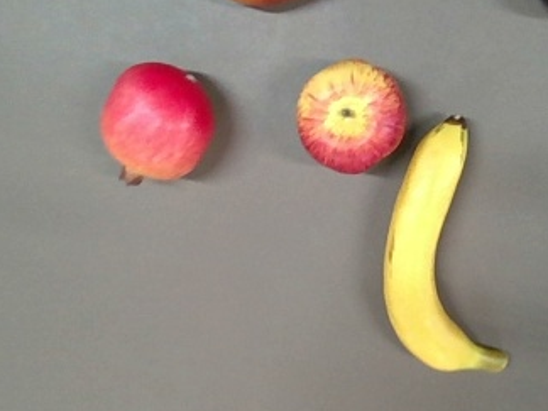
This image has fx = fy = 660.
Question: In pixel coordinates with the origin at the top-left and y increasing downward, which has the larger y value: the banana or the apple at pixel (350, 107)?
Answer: the banana

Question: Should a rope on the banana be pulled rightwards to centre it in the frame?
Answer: no

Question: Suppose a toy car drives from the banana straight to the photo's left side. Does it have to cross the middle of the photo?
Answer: yes

